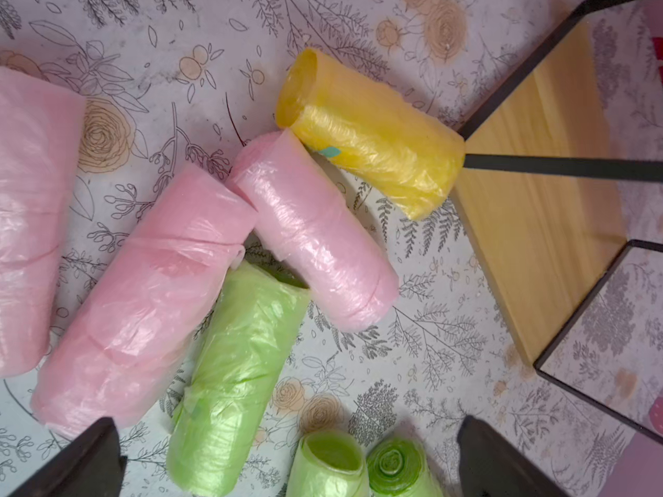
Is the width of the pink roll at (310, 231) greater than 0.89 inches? yes
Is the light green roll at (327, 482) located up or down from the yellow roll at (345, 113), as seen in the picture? down
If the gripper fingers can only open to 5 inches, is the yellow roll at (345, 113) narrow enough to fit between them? yes
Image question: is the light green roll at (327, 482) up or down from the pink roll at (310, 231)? down
